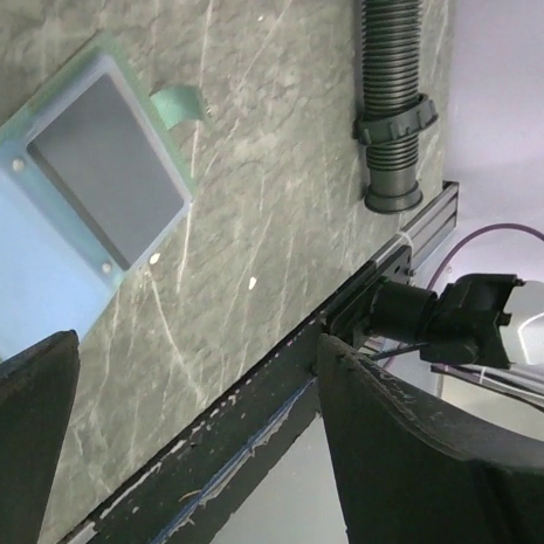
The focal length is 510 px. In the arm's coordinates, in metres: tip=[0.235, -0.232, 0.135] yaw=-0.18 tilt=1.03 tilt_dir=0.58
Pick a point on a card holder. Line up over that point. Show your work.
Card holder: pixel (31, 199)
Where the gripper would land: (2, 278)
Gap right in the picture ≈ 0.016 m
Gap up in the picture ≈ 0.033 m
Picture right, in the arm's axes = (cos(yaw), sin(yaw)) = (cos(-0.18), sin(-0.18)) = (0.984, -0.179)
Picture up, in the arm's axes = (-sin(yaw), cos(yaw)) = (0.179, 0.984)
Move = gap right × picture right + gap up × picture up = 0.016 × (0.984, -0.179) + 0.033 × (0.179, 0.984) = (0.022, 0.030) m
New position = tip + move = (0.235, -0.232) + (0.022, 0.030) = (0.257, -0.202) m
Distance to move = √(0.022² + 0.030²) = 0.037 m
Lined up before moving (within 0.02 m)? 0.037 ≥ 0.02, so no
